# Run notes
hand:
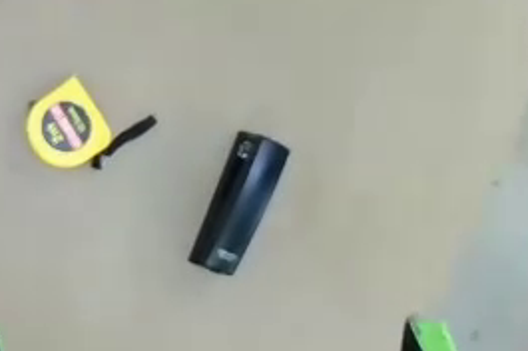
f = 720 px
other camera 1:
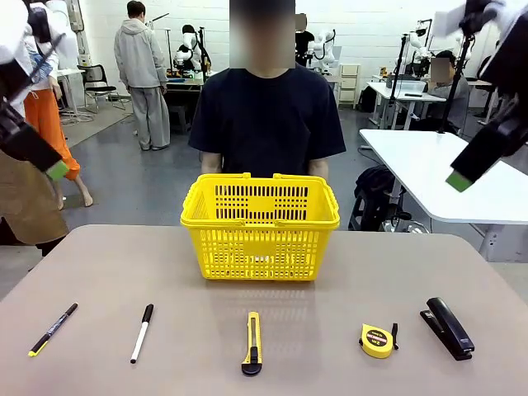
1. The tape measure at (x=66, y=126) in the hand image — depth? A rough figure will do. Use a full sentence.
From where the picture was taken, the tape measure at (x=66, y=126) in the hand image is about 549 mm away.
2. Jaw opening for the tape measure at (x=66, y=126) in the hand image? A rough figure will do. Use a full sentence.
Measured across, the tape measure at (x=66, y=126) in the hand image comes to 60 mm.
